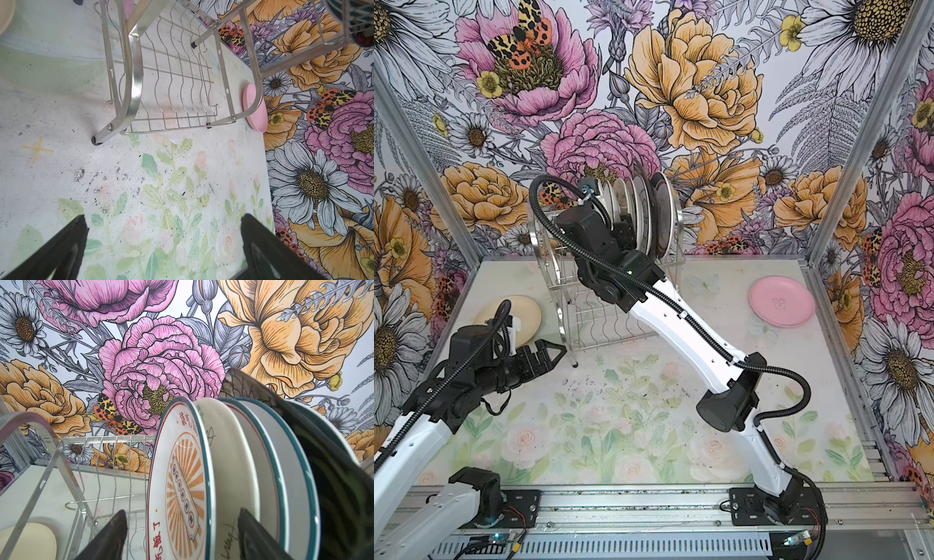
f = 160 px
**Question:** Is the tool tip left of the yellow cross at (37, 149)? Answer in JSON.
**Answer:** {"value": false}

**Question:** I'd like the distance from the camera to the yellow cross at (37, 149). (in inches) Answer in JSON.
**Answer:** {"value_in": 8.0}

